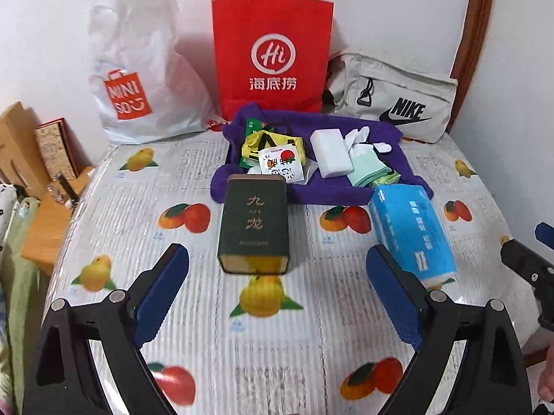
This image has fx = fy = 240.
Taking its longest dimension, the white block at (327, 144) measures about 9 cm.
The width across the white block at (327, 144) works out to 6 cm.
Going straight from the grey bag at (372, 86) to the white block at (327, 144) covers 20 cm.
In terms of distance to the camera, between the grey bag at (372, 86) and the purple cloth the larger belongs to the grey bag.
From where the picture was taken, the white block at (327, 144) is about 39 cm away.
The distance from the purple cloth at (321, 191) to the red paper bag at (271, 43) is 29 cm.
